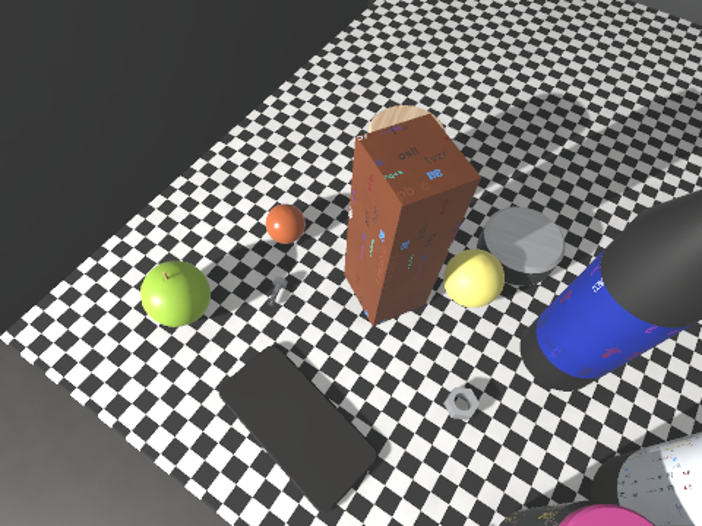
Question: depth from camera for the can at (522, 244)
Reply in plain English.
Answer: Its depth is about 48.3 centimetres.

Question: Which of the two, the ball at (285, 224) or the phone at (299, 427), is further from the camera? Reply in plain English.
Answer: It would be the ball.

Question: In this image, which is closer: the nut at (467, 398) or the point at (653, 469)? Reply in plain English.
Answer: The point at (653, 469), it seems.

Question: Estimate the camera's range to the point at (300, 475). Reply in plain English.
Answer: It's 37.5 centimetres away.

